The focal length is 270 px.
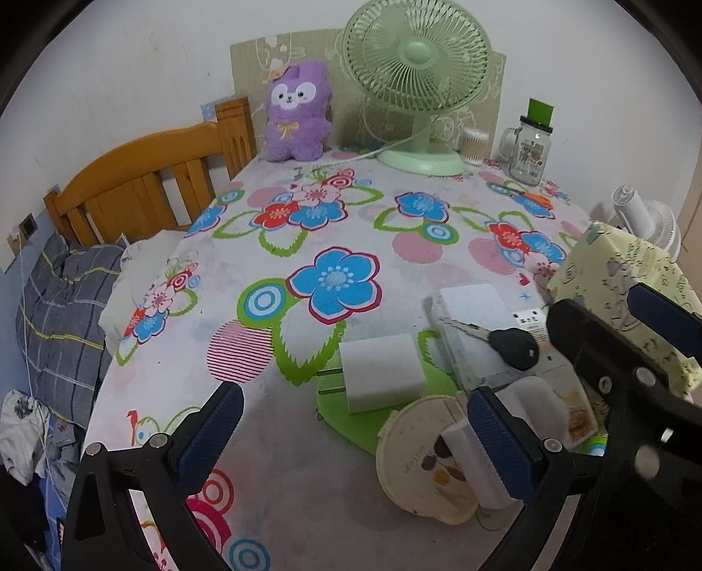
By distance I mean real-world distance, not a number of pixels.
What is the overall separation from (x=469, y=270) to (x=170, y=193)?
0.765 meters

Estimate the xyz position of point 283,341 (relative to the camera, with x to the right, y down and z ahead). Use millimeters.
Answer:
(-54, 26, 201)

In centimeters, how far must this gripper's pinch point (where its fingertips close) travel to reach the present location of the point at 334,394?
4.3

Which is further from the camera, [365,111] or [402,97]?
[365,111]

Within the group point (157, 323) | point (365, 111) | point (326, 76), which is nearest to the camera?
point (157, 323)

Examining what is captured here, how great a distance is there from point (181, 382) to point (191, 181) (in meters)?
0.598

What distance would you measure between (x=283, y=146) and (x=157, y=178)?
1.355ft

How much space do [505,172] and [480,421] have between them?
1.887 ft

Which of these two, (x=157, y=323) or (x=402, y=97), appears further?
(x=402, y=97)

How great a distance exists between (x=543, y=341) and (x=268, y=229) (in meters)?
0.305

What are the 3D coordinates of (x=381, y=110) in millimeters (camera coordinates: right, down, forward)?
(60, -424, 469)

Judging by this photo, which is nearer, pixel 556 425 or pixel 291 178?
pixel 556 425

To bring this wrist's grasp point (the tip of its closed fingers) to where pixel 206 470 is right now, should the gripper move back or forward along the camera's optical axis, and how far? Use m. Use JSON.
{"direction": "back", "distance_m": 0.062}

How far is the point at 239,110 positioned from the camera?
0.418 m

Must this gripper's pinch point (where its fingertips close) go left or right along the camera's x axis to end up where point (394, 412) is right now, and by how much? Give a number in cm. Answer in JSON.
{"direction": "right", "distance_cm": 2.3}

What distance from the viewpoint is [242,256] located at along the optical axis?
0.270 m

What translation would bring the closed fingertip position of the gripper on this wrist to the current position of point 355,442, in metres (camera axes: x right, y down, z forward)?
(0.001, 0.046, 0.016)

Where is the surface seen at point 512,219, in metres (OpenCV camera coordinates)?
(0.228, -0.126, 0.327)

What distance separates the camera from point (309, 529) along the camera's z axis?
11.5cm

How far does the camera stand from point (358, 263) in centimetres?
25.7

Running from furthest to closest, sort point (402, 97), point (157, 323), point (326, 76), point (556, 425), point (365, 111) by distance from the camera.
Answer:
point (365, 111) > point (326, 76) > point (402, 97) > point (157, 323) > point (556, 425)

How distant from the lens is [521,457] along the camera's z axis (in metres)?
0.061

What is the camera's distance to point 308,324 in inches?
8.31

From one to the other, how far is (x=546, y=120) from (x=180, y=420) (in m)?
0.682

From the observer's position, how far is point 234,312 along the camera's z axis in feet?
0.719

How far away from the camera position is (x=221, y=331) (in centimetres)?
20.6

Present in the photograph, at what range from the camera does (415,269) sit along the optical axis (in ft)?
0.827
